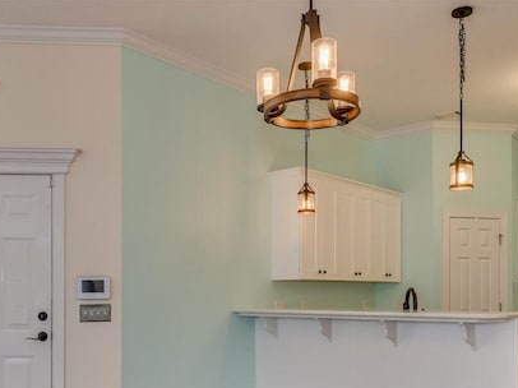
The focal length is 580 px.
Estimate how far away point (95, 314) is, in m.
4.19
